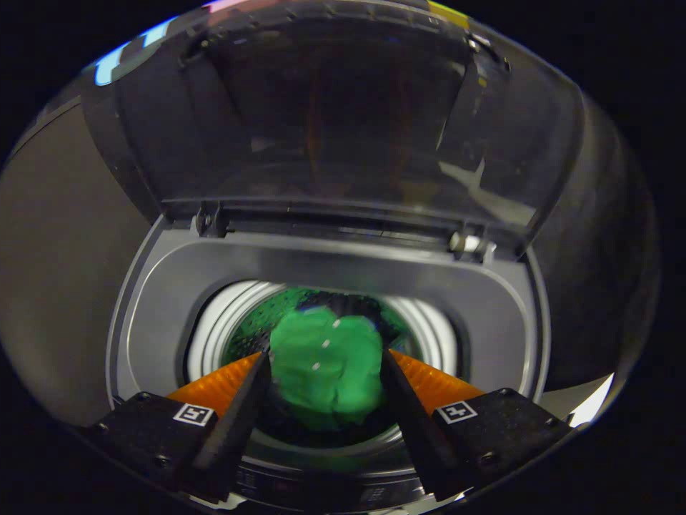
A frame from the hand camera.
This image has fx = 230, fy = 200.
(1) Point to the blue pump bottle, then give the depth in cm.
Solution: I'd need a view that shows the blue pump bottle, and this one doesn't.
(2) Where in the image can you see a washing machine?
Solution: <149, 315>
